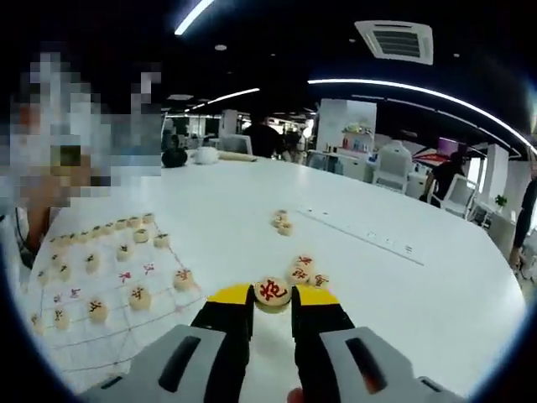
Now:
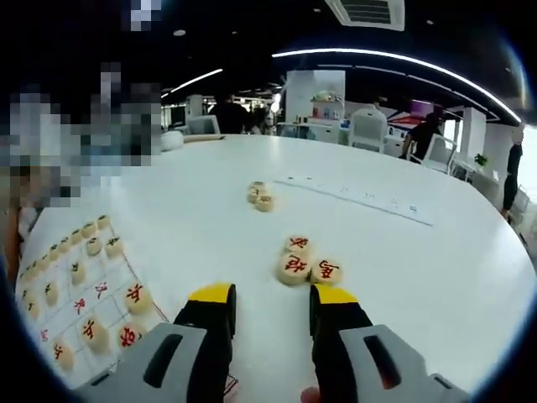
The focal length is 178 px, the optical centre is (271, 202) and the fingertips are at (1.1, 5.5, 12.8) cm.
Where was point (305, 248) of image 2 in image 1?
[309, 265]
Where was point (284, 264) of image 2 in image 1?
[291, 273]
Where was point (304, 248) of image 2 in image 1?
[308, 265]
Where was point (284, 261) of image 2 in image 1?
[292, 273]
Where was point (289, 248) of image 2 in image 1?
[297, 264]
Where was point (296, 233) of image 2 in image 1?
[305, 254]
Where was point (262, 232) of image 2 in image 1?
[279, 251]
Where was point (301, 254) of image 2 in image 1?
[305, 269]
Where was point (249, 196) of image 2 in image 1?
[273, 221]
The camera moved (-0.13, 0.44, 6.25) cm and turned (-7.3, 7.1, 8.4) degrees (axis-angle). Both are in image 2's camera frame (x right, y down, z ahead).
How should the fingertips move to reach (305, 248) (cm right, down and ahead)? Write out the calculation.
Match in image 1: (309, 265)
Lens distortion: too large to triangulate
Depth ≈ 15.1 cm
Right of the camera ≈ 3.0 cm
Down from the camera ≈ 4.0 cm
From the fingertips = (right, down, depth) − fingertips = (3.0, 4.0, 15.1) − (1.1, 5.5, 12.8) = (1.9, -1.5, 2.3) cm
Is that point where the fingertips would close? no
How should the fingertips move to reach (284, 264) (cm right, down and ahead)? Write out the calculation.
Match in image 1: (291, 273)
Lens distortion: too large to triangulate
Depth ≈ 13.5 cm
Right of the camera ≈ 1.0 cm
Down from the camera ≈ 4.9 cm
From the fingertips = (right, down, depth) − fingertips = (1.0, 4.9, 13.5) − (1.1, 5.5, 12.8) = (-0.1, -0.6, 0.7) cm
Is that point where the fingertips would close? maybe
